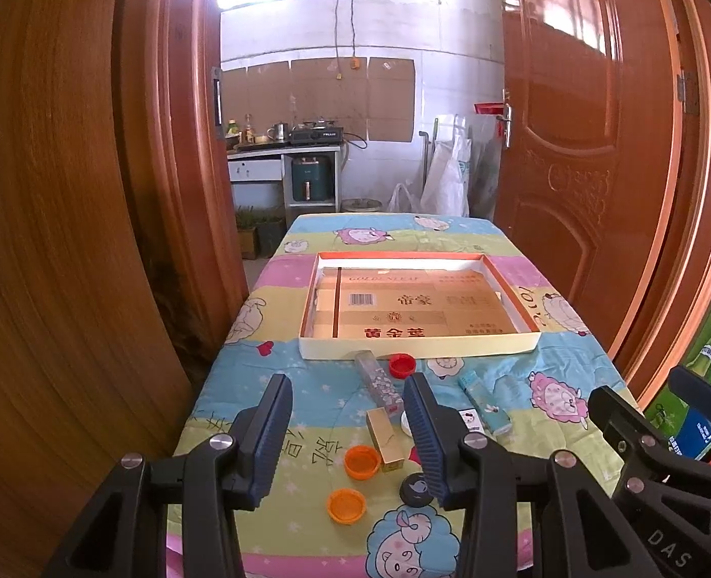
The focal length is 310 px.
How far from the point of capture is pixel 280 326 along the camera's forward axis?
15.92 inches

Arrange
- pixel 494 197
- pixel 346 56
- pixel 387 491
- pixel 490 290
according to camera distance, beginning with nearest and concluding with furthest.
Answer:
pixel 387 491
pixel 490 290
pixel 494 197
pixel 346 56

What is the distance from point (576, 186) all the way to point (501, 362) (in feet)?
2.240

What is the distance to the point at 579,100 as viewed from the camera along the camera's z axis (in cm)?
57.8

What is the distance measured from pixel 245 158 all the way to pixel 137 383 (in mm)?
1802

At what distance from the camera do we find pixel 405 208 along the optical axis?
1538mm

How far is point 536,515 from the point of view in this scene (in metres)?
0.057

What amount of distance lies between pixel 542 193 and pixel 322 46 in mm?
1895

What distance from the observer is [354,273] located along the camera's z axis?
0.528m

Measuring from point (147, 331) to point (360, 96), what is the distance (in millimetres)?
2245

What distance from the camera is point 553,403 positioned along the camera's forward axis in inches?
11.16

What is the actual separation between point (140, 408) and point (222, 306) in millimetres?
198

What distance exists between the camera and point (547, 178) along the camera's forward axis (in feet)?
2.699

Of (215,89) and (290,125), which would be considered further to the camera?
(290,125)

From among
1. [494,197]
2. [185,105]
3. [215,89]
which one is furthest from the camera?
[494,197]

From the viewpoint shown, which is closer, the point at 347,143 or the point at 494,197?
the point at 494,197

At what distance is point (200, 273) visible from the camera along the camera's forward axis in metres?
0.343

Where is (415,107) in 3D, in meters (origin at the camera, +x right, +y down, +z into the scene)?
(0.441, -1.334, 1.982)

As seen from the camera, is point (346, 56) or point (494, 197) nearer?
point (494, 197)

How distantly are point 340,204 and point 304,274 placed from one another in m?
1.538

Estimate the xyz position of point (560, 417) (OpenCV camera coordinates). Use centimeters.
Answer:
(22.5, 13.7, 26.5)

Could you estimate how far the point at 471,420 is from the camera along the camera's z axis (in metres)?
0.265

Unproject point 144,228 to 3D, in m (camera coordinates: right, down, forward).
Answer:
(-0.233, -0.070, 0.285)
